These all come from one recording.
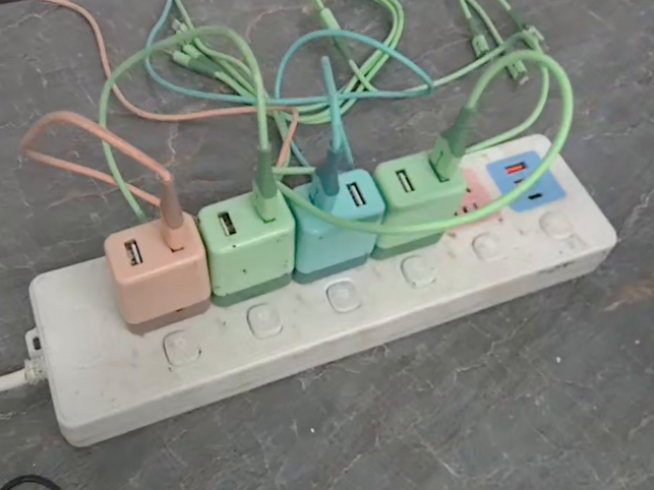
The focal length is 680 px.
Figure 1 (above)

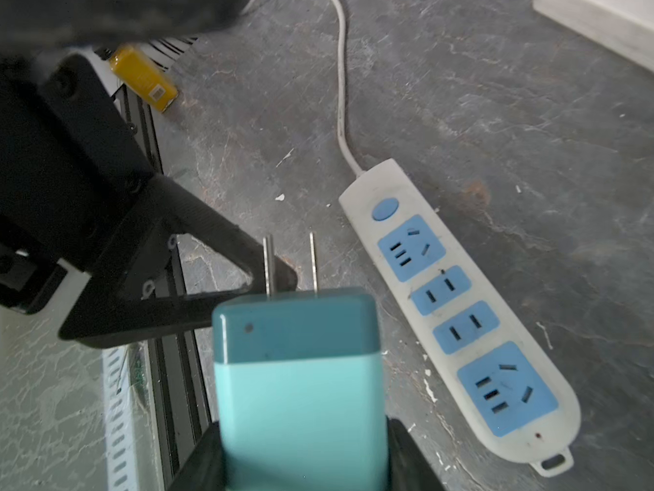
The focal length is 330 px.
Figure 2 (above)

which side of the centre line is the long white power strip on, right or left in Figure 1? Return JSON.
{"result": "left"}
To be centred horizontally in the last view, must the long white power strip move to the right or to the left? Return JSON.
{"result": "left"}
